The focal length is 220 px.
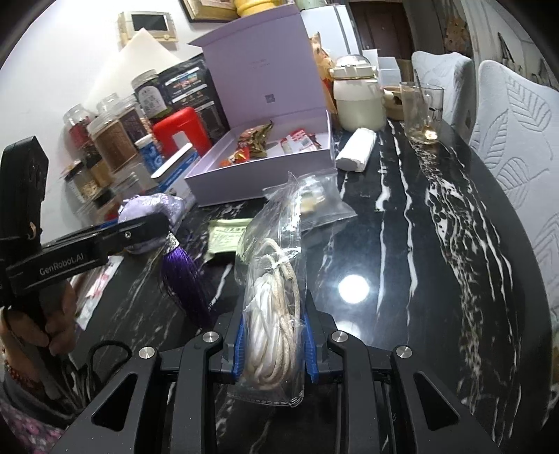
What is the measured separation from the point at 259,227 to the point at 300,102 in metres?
0.362

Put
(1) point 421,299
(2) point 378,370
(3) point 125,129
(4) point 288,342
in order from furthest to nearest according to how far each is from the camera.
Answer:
(3) point 125,129, (1) point 421,299, (4) point 288,342, (2) point 378,370

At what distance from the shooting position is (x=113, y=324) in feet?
0.702

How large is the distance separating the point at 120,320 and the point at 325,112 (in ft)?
1.666

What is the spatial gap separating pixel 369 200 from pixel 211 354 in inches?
9.19

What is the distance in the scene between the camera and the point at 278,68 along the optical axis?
0.331 metres

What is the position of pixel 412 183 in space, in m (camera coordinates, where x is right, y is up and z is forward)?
(0.181, 0.072, 0.236)

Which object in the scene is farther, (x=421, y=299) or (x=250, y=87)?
(x=250, y=87)

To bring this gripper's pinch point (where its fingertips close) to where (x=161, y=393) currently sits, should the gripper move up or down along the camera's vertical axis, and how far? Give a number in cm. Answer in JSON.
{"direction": "down", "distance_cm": 1.8}

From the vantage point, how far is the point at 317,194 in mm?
213

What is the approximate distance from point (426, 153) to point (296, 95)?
0.899 feet

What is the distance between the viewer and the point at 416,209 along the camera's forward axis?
0.205 metres

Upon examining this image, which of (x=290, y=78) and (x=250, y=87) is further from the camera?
(x=250, y=87)

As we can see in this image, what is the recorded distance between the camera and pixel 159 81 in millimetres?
349

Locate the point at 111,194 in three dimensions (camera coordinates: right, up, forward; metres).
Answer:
(-0.300, 0.081, 0.305)

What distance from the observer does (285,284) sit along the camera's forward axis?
0.353 feet

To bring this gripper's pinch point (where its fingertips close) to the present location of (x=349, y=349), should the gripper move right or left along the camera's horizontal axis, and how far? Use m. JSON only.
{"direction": "right", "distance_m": 0.026}

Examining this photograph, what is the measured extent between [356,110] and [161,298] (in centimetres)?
43.6

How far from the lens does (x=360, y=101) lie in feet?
1.020

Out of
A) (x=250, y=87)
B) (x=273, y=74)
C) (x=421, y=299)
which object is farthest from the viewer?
(x=250, y=87)

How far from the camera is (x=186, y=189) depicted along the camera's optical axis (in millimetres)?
335

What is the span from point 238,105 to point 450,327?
0.508 meters

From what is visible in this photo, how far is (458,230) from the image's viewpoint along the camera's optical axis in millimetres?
167

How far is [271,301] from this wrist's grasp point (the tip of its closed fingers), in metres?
0.033

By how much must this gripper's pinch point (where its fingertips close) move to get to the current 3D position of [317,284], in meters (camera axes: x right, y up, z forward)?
(0.036, -0.004, 0.055)

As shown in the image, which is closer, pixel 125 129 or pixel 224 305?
pixel 224 305

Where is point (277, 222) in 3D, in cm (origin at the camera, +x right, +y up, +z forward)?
(0.1, 1.0, 13.6)
